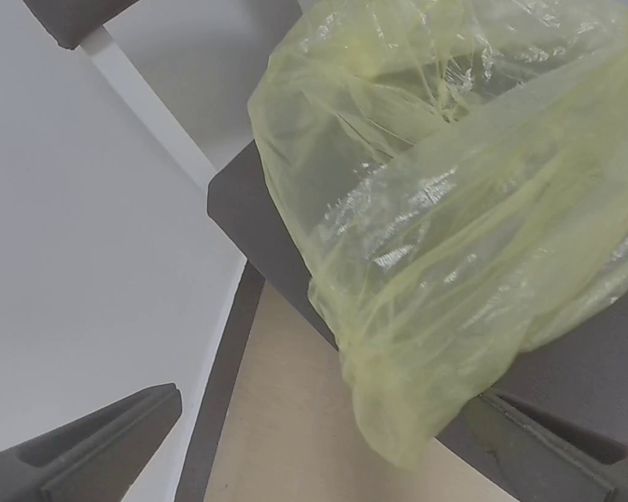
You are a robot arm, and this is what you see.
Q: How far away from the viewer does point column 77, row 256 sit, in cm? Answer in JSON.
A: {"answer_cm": 37}
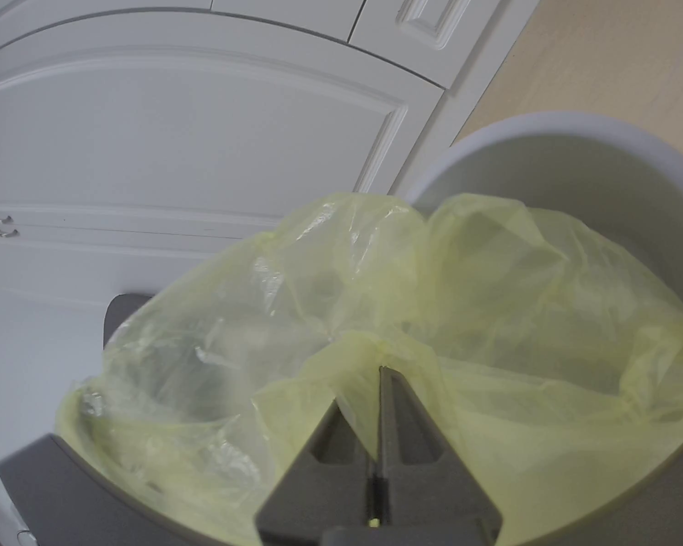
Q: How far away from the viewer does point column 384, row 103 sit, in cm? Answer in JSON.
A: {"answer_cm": 31}
